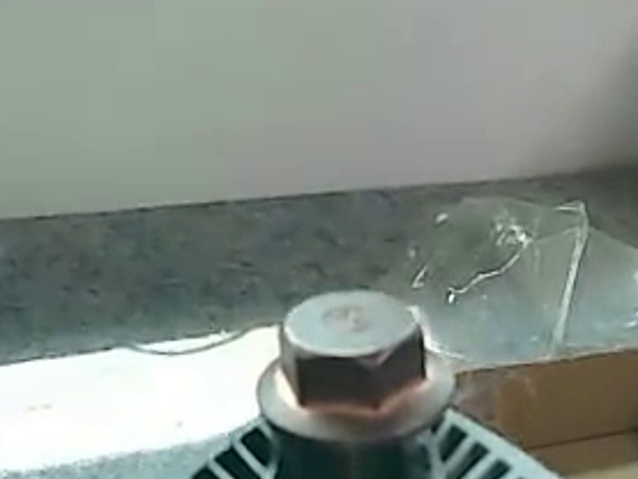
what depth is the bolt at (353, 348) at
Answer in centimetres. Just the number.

11

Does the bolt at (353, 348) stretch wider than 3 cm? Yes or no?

No.

